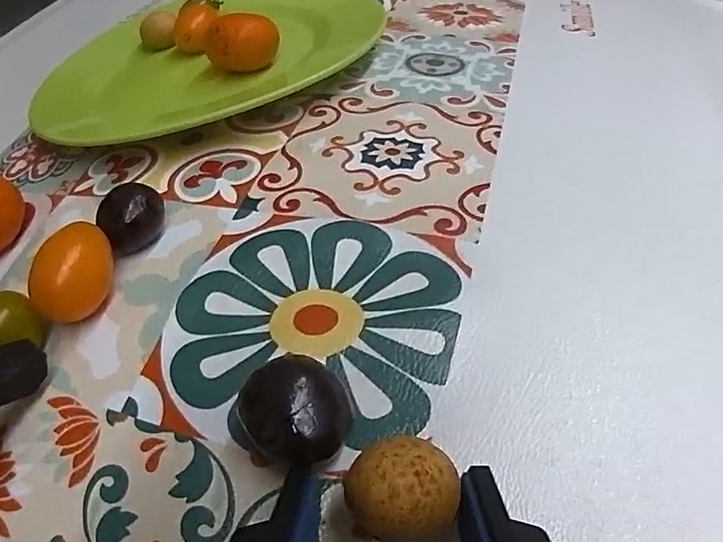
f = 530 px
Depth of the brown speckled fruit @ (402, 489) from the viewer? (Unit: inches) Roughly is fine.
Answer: 4
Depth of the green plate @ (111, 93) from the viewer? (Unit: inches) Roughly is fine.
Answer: 10
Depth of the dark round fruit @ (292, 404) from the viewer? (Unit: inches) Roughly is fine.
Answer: 5
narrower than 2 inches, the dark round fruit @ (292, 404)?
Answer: yep
